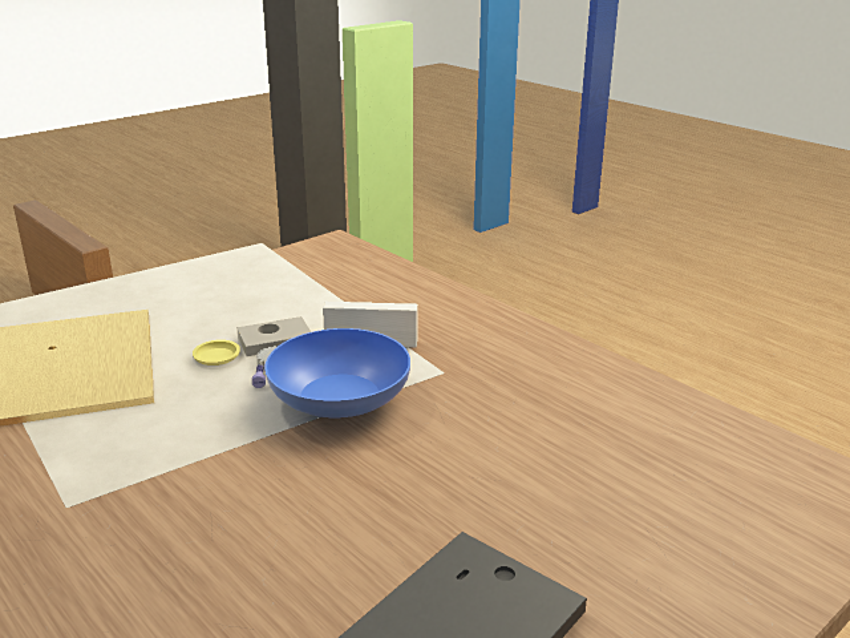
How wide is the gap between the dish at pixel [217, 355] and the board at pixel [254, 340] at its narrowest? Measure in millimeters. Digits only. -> 5
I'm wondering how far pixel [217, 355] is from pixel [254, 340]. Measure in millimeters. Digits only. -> 45
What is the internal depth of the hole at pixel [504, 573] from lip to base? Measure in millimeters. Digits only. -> 4
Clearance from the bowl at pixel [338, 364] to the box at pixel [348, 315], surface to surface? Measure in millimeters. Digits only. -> 39
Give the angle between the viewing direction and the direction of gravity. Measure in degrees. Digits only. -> 63
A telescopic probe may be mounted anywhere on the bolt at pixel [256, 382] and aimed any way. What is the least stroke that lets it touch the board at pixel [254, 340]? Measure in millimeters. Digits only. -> 42
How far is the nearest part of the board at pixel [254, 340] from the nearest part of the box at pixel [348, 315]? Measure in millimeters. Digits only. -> 13
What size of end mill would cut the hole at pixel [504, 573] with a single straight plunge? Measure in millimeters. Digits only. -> 16
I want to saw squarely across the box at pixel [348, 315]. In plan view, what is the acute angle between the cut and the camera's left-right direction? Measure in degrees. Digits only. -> 87
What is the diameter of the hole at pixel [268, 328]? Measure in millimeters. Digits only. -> 26
